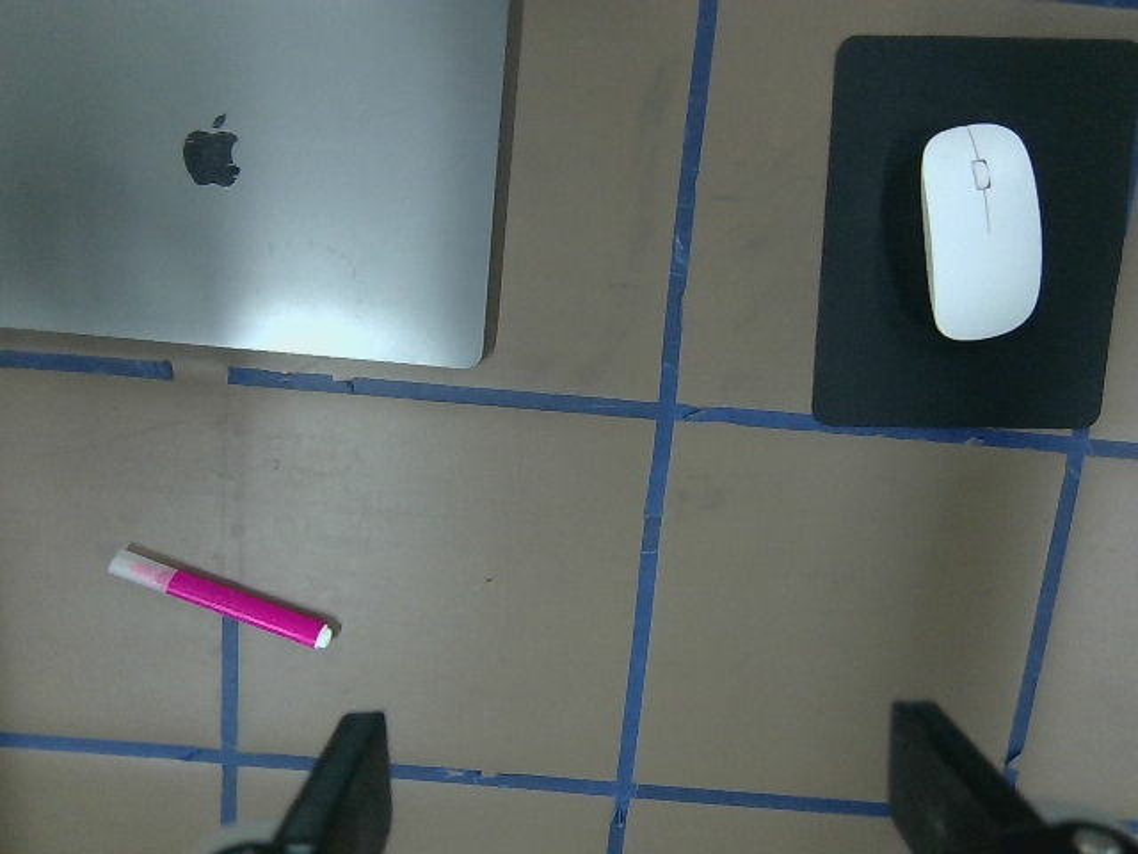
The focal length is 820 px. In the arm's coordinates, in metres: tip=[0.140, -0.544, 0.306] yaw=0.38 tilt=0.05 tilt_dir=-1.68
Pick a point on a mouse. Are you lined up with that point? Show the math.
Mouse: pixel (978, 177)
Going straight down, the gripper lands at: (608, 455)
Offset right in the picture ≈ 0.187 m
Offset up in the picture ≈ 0.146 m
Picture right, in the arm's axes = (cos(yaw), sin(yaw)) = (cos(0.38), sin(0.38)) = (0.929, 0.371)
Picture up, in the arm's axes = (-sin(yaw), cos(yaw)) = (-0.371, 0.929)
Move = offset right · picture right + offset up · picture up = 0.187 · (0.929, 0.371) + 0.146 · (-0.371, 0.929) = (0.120, 0.205) m
New position = tip + move = (0.140, -0.544) + (0.120, 0.205) = (0.260, -0.339) m
Distance to move = √(0.120² + 0.205²) = 0.238 m
Lined up (within 0.02 m)? 0.238 ≥ 0.02, so no
